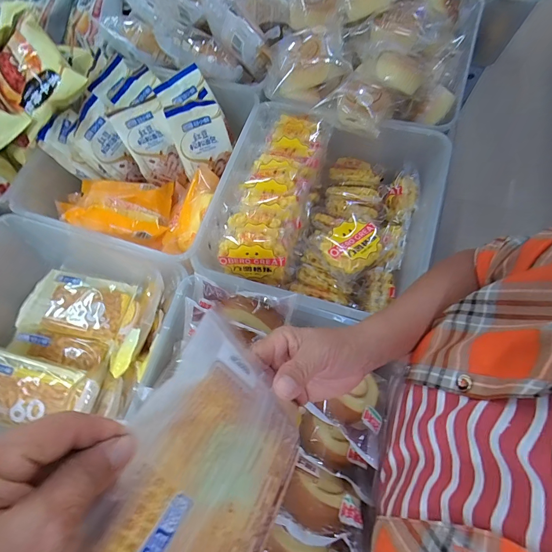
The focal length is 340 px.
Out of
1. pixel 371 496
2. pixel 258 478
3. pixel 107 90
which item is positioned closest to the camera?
pixel 258 478

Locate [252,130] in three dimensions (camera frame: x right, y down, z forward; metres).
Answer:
(-0.033, -0.201, 0.466)

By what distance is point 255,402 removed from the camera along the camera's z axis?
8.56 inches

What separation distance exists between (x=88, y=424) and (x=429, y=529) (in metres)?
0.215

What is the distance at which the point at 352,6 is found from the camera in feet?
1.264

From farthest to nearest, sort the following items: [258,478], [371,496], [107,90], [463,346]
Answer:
1. [107,90]
2. [371,496]
3. [463,346]
4. [258,478]

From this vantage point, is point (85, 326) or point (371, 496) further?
point (85, 326)

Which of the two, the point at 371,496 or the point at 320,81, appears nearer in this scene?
the point at 371,496

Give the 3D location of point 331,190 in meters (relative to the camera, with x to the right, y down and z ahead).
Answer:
(0.083, -0.128, 0.505)

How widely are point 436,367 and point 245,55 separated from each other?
44.3 centimetres

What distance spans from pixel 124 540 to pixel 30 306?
0.465m

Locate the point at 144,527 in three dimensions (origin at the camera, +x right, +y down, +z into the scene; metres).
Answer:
(-0.063, 0.120, 0.162)

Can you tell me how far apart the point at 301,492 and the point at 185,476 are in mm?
182

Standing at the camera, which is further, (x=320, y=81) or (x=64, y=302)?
(x=64, y=302)

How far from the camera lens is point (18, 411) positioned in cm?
44.5

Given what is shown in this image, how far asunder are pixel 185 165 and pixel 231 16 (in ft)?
0.638

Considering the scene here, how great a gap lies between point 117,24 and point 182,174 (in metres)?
0.219

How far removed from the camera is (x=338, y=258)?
16.74 inches

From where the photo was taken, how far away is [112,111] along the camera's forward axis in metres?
0.480

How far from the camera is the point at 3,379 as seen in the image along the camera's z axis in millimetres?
447

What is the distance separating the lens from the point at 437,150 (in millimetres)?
414

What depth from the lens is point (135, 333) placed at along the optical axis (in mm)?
388

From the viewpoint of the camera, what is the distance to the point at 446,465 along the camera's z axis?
0.751 ft
